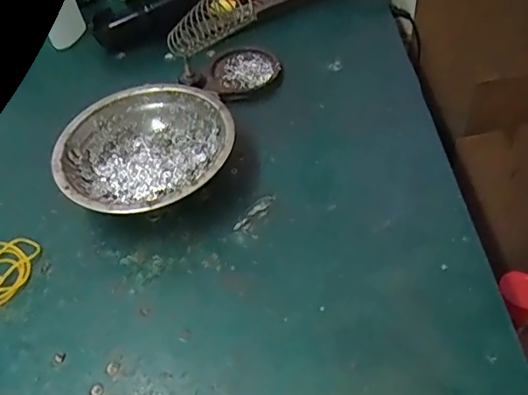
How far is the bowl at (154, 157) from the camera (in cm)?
36.2
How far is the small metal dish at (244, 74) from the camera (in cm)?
44.7
